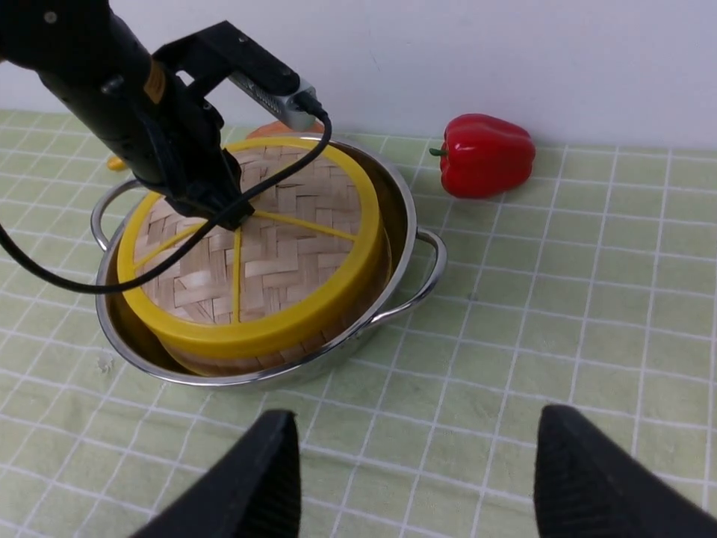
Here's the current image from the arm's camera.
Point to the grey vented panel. Not found.
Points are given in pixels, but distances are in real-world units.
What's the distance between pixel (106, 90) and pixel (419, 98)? About 39.3 cm.
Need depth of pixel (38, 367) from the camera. About 64.7 cm.
